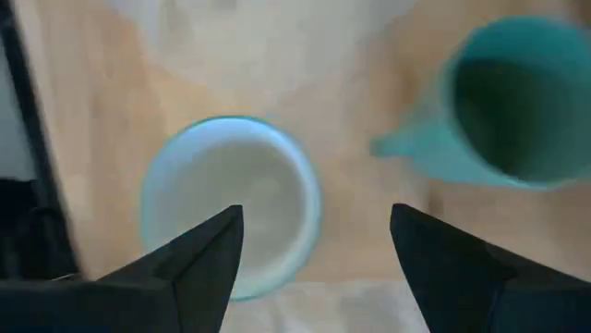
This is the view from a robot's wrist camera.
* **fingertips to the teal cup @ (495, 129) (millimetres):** 193
